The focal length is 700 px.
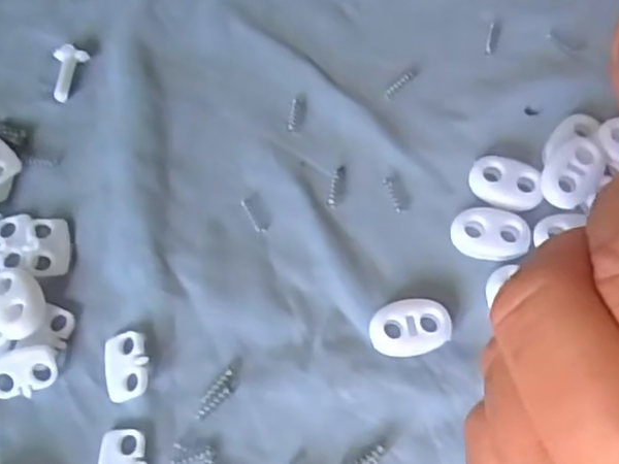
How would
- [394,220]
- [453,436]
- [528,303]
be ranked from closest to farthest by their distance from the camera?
[528,303]
[453,436]
[394,220]

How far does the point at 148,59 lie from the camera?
23.5cm

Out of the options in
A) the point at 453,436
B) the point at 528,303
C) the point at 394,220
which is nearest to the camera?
the point at 528,303

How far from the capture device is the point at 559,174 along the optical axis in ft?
0.659

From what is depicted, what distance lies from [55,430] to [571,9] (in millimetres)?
208

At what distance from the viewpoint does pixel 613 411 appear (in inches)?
3.91

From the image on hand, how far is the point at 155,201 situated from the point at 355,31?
90 mm

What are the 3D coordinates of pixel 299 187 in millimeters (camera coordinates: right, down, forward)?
(-3, -14, 214)

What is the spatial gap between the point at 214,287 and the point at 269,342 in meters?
0.023

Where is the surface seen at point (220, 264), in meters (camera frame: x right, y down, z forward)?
(-0.026, 0.010, 0.205)

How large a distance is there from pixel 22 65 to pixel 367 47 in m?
0.117

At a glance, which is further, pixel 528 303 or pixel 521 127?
pixel 521 127

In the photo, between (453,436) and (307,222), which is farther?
(307,222)

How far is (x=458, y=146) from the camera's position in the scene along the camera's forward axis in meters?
0.217

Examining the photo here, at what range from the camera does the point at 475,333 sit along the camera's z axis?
19.6 cm

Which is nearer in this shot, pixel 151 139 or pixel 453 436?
pixel 453 436

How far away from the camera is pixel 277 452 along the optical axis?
18.6 centimetres

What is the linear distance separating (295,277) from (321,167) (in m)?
0.037

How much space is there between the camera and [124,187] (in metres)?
0.213

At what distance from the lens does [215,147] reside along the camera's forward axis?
0.732ft

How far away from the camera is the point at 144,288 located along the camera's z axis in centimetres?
20.2

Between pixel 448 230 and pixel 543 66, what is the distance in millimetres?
67

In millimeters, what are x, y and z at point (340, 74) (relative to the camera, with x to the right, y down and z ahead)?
(10, -52, 230)
